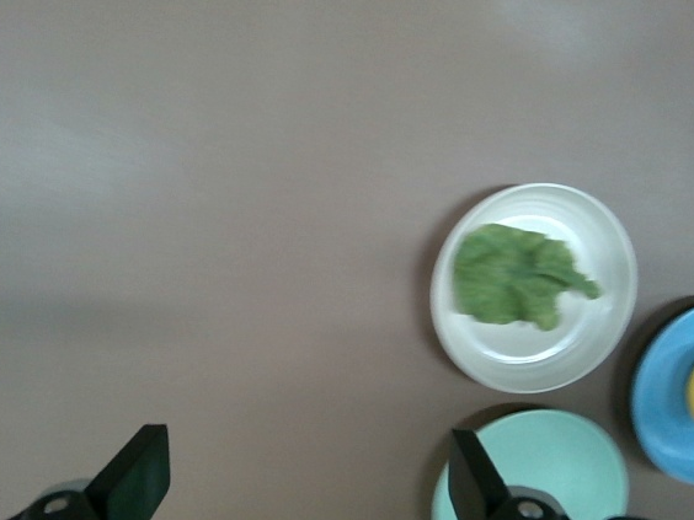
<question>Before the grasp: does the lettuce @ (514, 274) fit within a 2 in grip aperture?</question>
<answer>No</answer>
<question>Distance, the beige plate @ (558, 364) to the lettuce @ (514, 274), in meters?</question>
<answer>About 0.102 m.</answer>
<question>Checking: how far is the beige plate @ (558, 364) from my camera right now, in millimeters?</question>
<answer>It's 461 mm away.</answer>
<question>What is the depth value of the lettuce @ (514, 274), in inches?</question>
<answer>I'd estimate 17.4 in.</answer>
